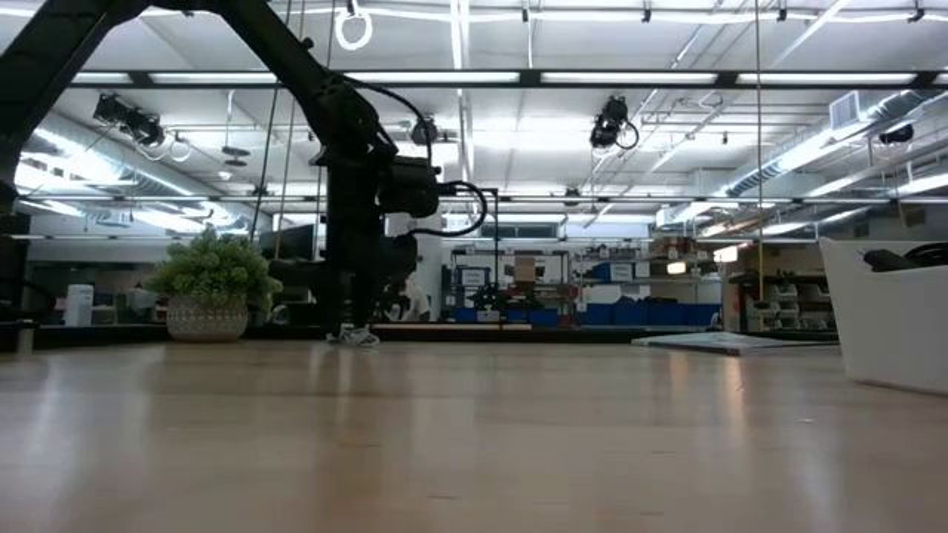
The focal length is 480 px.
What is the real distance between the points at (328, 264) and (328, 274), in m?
0.02
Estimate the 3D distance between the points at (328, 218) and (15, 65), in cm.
28.9
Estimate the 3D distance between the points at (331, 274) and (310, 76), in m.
0.22
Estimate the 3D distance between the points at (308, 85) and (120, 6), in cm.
17.4
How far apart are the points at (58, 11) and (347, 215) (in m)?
0.30
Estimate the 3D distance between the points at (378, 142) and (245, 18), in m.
0.18
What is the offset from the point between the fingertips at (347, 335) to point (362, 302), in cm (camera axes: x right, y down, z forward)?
1.6, -4.0, 0.9
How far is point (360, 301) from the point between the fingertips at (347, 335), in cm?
4.5
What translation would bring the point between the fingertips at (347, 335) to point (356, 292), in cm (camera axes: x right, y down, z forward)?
0.7, -5.2, 1.8
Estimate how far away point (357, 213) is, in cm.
55.4
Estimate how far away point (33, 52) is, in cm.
41.1
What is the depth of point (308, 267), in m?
0.51
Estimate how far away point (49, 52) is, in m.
0.42
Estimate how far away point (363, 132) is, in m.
0.55
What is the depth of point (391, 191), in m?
0.58
